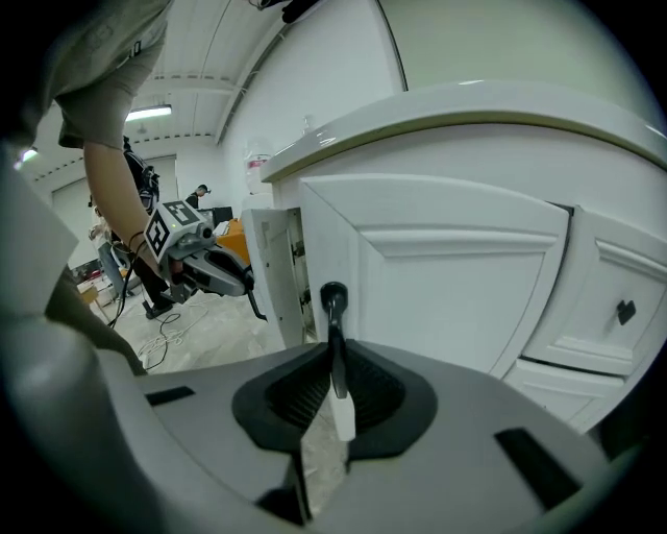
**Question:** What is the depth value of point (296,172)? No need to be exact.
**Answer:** 0.3 m

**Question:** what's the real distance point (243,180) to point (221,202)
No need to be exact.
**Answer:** 1.4 m

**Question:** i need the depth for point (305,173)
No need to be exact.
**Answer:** 0.3 m

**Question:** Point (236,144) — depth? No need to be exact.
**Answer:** 1.9 m

